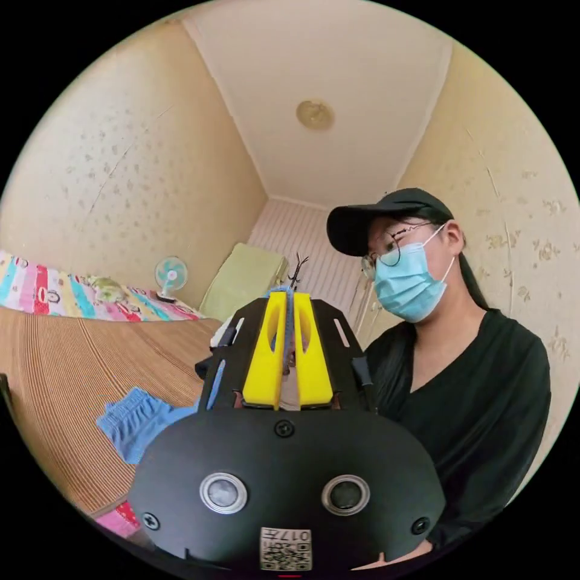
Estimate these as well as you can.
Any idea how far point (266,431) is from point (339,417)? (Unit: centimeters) 2.6 centimeters or so.
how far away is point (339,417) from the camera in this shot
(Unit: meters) It's roughly 0.050 meters from the lens.
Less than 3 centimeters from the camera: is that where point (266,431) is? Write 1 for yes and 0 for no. 0
